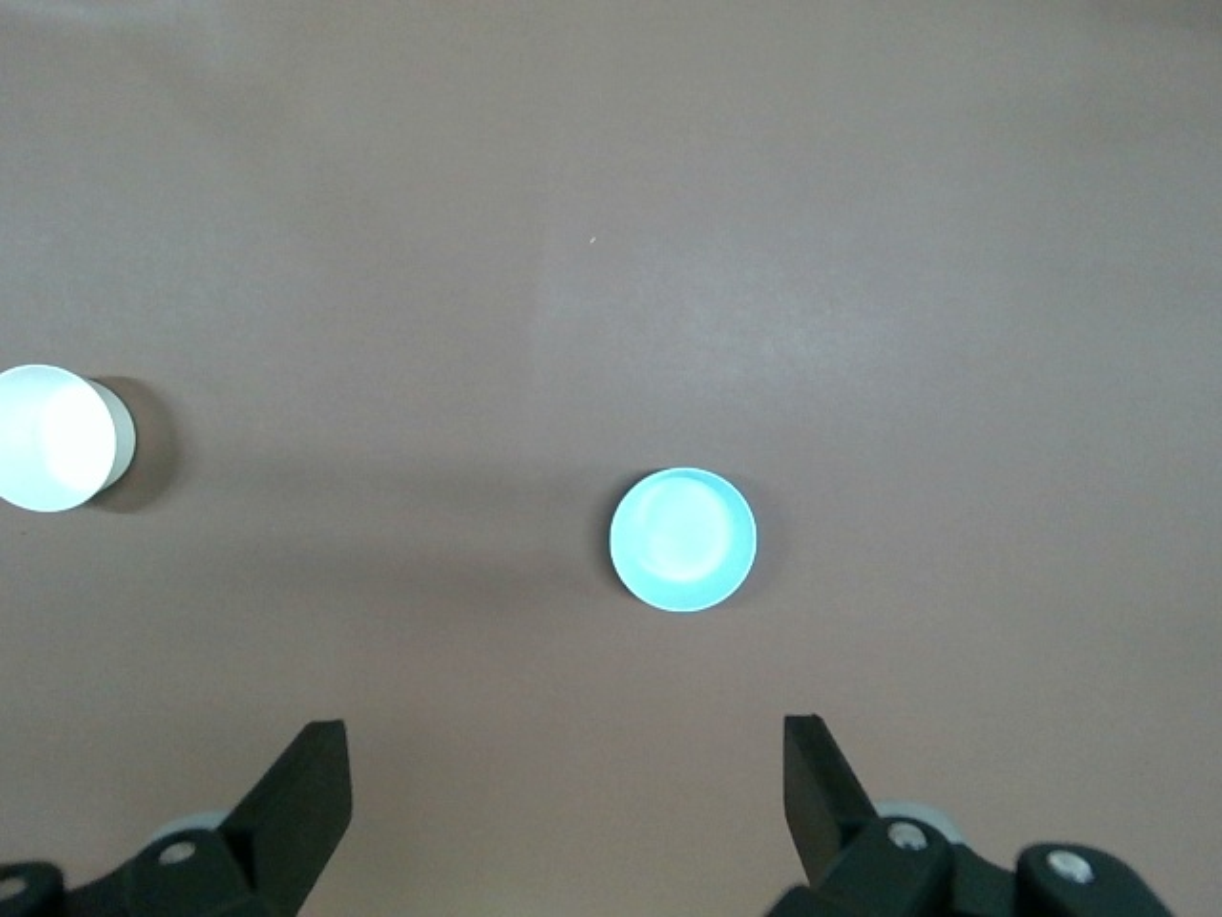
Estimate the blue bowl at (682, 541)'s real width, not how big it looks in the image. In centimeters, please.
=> 12.2 centimeters.
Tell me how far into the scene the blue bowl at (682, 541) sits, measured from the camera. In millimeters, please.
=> 633 millimeters.
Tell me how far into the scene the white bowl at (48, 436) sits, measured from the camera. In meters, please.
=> 0.616 meters.
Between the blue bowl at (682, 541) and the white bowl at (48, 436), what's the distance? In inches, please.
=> 21.3 inches.
